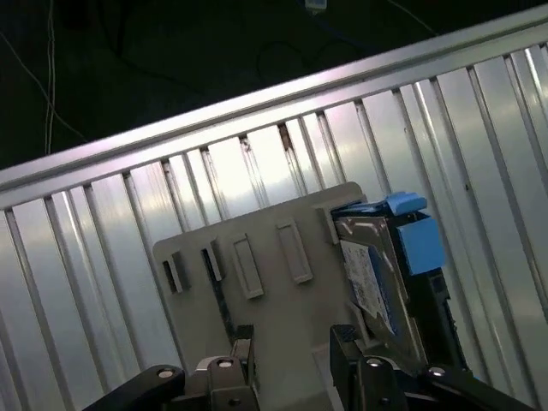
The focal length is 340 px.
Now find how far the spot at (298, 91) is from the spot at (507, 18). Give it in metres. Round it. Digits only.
0.22
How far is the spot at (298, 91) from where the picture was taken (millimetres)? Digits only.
334
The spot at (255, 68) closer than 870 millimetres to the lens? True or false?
false
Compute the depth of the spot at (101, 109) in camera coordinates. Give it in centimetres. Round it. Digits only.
116
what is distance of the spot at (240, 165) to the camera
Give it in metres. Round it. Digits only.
0.33
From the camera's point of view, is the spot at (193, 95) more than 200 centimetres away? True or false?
false
